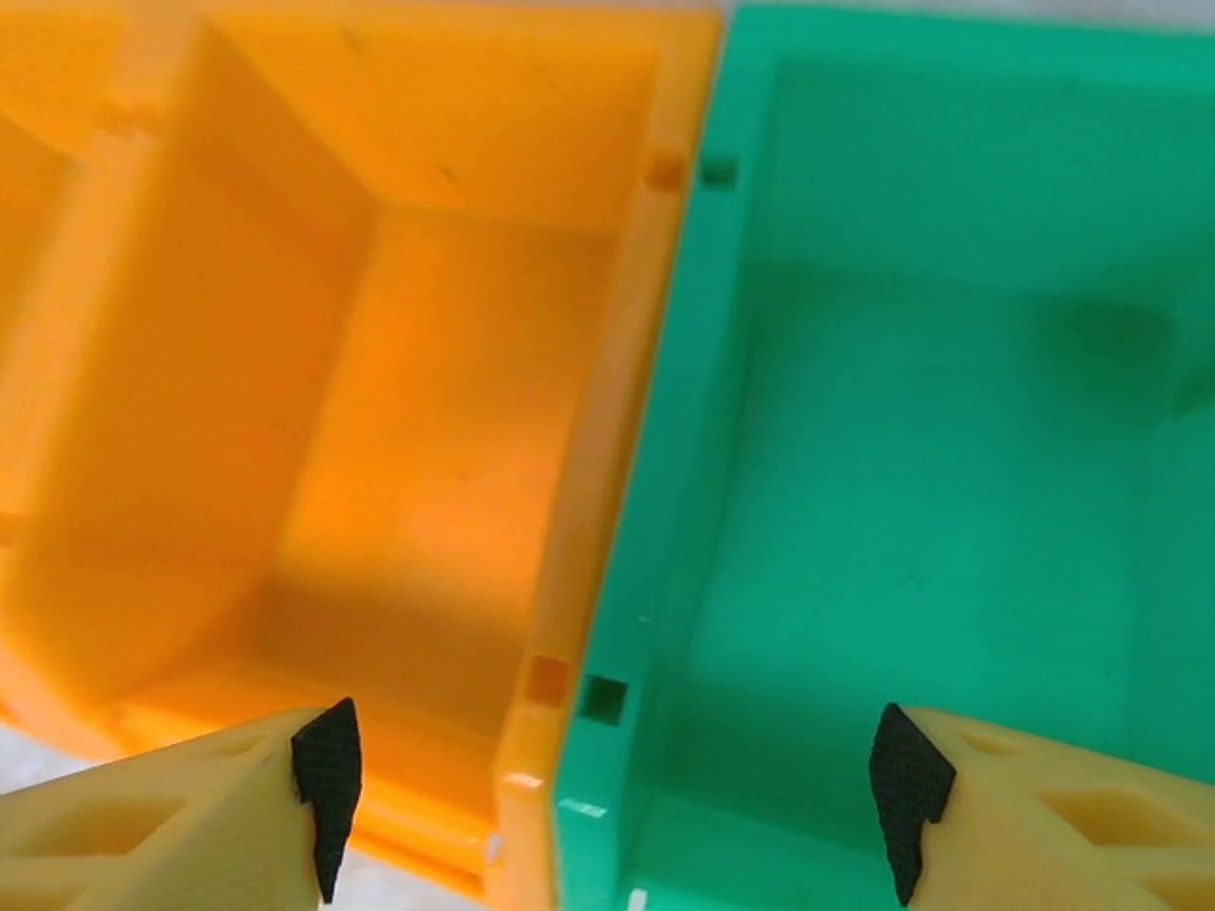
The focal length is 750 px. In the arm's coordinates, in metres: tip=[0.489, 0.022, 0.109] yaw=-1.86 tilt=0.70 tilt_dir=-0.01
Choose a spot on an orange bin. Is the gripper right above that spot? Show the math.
Orange bin: at (439, 380)
Going straight down, the gripper lands at: (640, 725)
Offset right in the picture ~ -0.071 m
Offset up in the picture ~ 0.083 m
Picture right, in the arm's axes = (cos(yaw), sin(yaw)) = (cos(-1.86), sin(-1.86)) = (-0.285, -0.958)
Picture up, in the arm's axes = (-sin(yaw), cos(yaw)) = (0.958, -0.285)
Move = offset right * picture right + offset up * picture up = -0.071 * (-0.285, -0.958) + 0.083 * (0.958, -0.285) = (0.100, 0.044) m
Goal = tip + move = (0.489, 0.022) + (0.100, 0.044) = (0.589, 0.066) m
Distance to move = sqrt(0.100**2 + 0.044**2) = 0.109 m
Lined up (within 0.02 m)? 0.109 >= 0.02, so no
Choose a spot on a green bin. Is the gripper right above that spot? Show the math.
Green bin: at (912, 437)
Going straight down, the gripper lands at: (640, 725)
Offset right in the picture ~ 0.056 m
Offset up in the picture ~ 0.061 m
Picture right, in the arm's axes = (cos(yaw), sin(yaw)) = (cos(-1.86), sin(-1.86)) = (-0.285, -0.958)
Picture up, in the arm's axes = (-sin(yaw), cos(yaw)) = (0.958, -0.285)
Move = offset right * picture right + offset up * picture up = 0.056 * (-0.285, -0.958) + 0.061 * (0.958, -0.285) = (0.042, -0.071) m
Goal = tip + move = (0.489, 0.022) + (0.042, -0.071) = (0.531, -0.049) m
Distance to move = sqrt(0.042**2 + (-0.071)**2) = 0.082 m
Lined up (within 0.02 m)? 0.082 >= 0.02, so no
